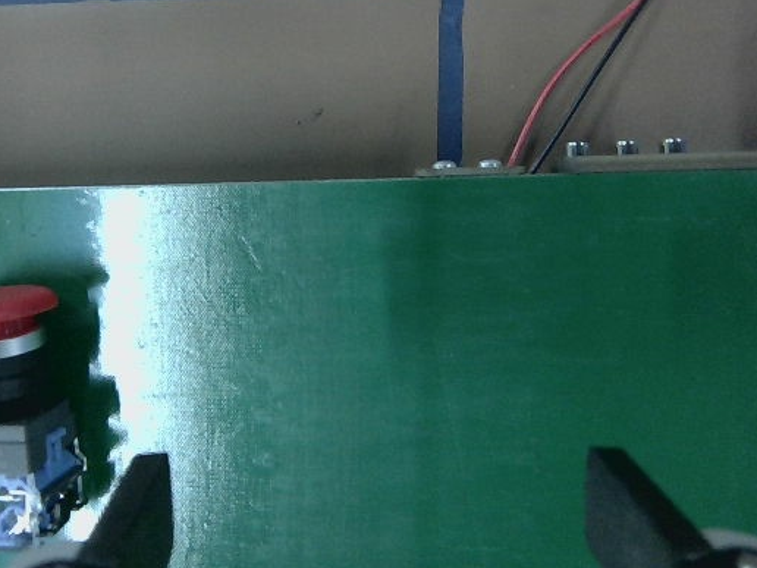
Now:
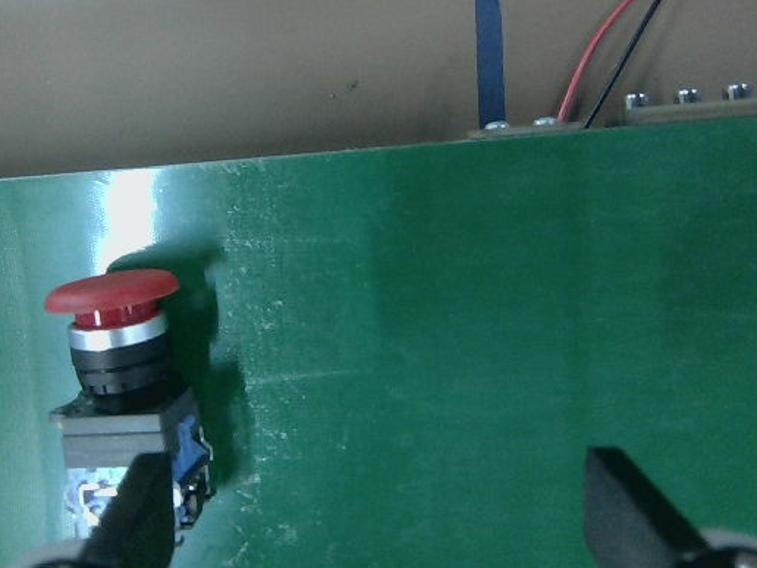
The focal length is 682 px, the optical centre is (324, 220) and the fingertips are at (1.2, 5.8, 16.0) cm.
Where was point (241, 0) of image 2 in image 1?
[215, 25]
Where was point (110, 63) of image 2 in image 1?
[84, 80]
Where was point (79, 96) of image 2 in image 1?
[52, 110]
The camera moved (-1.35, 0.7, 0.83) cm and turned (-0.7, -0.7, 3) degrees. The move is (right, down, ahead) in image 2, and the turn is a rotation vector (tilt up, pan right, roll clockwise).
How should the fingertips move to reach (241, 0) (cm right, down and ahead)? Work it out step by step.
In image 1: (215, 25)
Lens distortion: small
Without the rotation = (215, 25) rotated by (0.7, 0.7, -3) degrees = (213, 22)
Disparity in x = 213 - 241 = -28 px
Pixels from centre = 213 - 324 = -111 px
Depth = (focal length × move right - pixels from centre × move ahead) / disparity = (682 × (-1.35) - (-111) × 0.83) / (-28) = (-920.7 - (-92.13)) / (-28) = -828.57 / (-28) = 29.6 cm
Right of the camera = (x - centre x) × depth / focal length = (241 - 324) × 29.6 / 682 = -3.6 cm
Down from the camera = (y - centre y) × depth / focal length = (0 - 220) × 29.6 / 682 = -9.5 cm
Offset = (right, down, depth) - fingertips = (-3.6, -9.5, 29.6) - (1.2, 5.8, 16.0) = (-4.8, -15.3, 13.6) cm
Between the fingers? no
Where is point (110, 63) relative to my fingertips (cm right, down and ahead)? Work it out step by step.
In image 1: (84, 80)
Lens distortion: small
Without the rotation = (84, 80) rotated by (0.7, 0.7, -3) degrees = (86, 84)
Disparity in x = 86 - 110 = -24 px
Pixels from centre = 86 - 324 = -238 px
Depth = (focal length × move right - pixels from centre × move ahead) / disparity = (682 × (-1.35) - (-238) × 0.83) / (-24) = (-920.7 - (-197.54)) / (-24) = -723.16 / (-24) = 30.1 cm
Right of the camera = (x - centre x) × depth / focal length = (110 - 324) × 30.1 / 682 = -9.4 cm
Down from the camera = (y - centre y) × depth / focal length = (63 - 220) × 30.1 / 682 = -6.9 cm
Offset = (right, down, depth) - fingertips = (-9.4, -6.9, 30.1) - (1.2, 5.8, 16.0) = (-10.6, -12.7, 14.1) cm
Between the fingers? no
